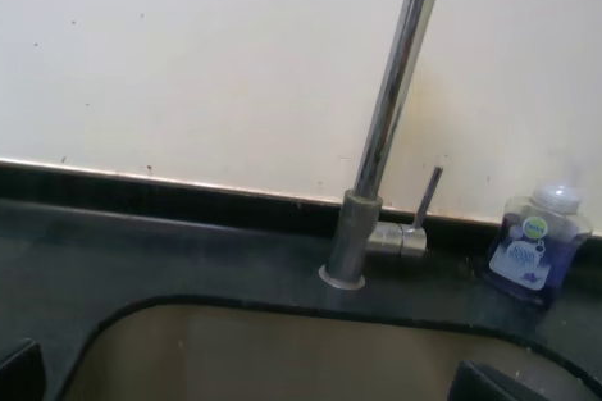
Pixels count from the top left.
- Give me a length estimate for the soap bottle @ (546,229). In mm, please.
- 127 mm
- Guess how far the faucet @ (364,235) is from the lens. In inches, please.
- 16.2 in
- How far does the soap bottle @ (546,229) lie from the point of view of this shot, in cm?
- 42.9 cm
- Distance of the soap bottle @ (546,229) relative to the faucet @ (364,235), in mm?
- 195 mm
